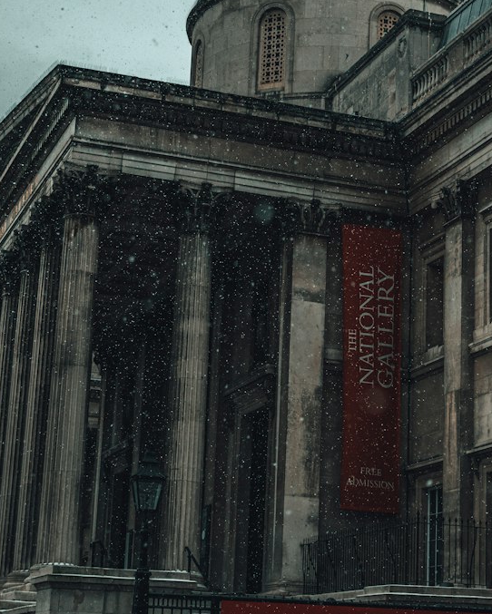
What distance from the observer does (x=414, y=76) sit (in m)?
32.4

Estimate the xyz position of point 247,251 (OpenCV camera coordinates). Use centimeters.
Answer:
(4, -138, 3505)

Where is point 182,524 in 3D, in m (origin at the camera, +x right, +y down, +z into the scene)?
(-1.27, 4.36, 28.42)

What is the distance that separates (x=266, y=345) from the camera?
34445 millimetres

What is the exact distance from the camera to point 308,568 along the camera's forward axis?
29579mm

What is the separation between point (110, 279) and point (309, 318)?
1068cm

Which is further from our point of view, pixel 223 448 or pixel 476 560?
pixel 223 448

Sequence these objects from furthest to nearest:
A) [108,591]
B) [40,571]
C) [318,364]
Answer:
[318,364] → [40,571] → [108,591]

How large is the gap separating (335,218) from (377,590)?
36.7ft

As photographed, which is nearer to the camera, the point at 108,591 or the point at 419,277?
the point at 108,591

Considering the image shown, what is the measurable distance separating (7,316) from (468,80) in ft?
47.6

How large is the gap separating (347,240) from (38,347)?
726 centimetres

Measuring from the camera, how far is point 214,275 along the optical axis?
118ft

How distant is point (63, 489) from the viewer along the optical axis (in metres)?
28.3

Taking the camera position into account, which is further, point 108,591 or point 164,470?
point 164,470

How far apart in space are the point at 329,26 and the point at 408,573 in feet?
53.0

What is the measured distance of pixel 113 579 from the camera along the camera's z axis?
20.8 m

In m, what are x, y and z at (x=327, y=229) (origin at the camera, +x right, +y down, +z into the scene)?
(1.84, -1.77, 31.84)

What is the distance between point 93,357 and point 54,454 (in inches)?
768

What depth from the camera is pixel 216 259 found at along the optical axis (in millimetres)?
35604

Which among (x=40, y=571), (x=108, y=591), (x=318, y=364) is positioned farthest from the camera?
(x=318, y=364)

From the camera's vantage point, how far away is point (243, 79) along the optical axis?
39.6 meters

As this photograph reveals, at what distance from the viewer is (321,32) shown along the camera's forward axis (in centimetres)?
3903
